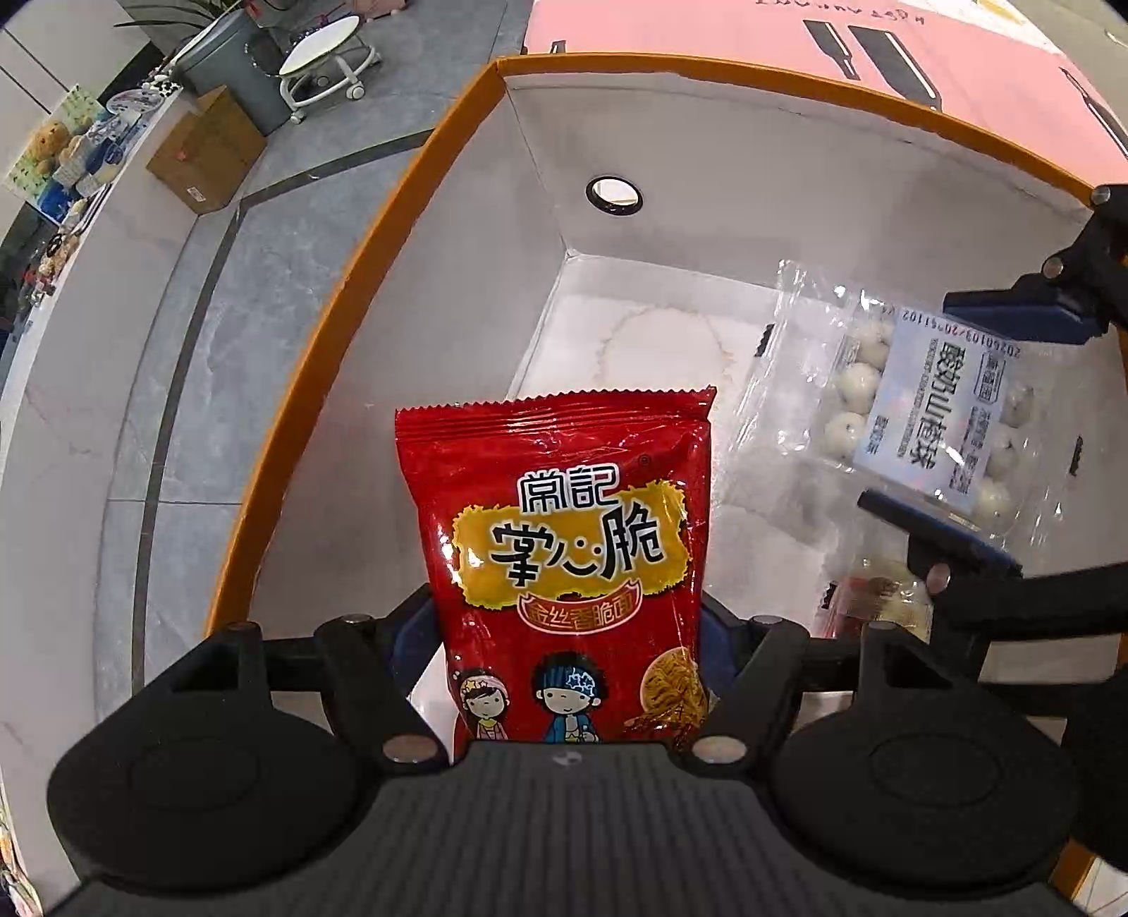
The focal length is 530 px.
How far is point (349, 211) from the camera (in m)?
0.877
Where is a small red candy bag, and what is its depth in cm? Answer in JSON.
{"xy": [565, 511], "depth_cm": 12.1}
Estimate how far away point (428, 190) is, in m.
0.131
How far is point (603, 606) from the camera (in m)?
0.121
